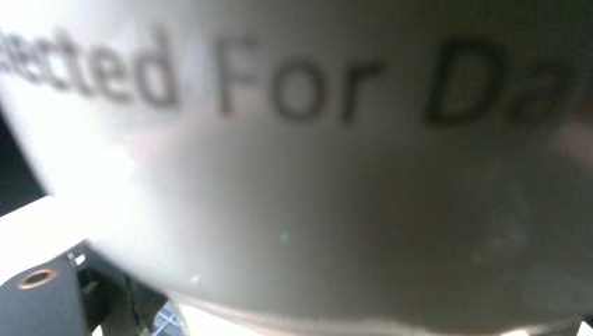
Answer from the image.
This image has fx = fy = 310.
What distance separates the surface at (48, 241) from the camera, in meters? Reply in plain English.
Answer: The estimated depth of the surface at (48, 241) from the camera is 0.319 metres.
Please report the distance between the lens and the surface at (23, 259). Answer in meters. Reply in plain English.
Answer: The distance between the camera and the surface at (23, 259) comes out to 0.295 metres.
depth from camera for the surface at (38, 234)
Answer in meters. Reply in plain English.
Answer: The surface at (38, 234) appears at a camera distance of 0.326 metres.
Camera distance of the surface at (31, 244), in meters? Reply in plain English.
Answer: The distance from the camera to the surface at (31, 244) is 0.313 metres.
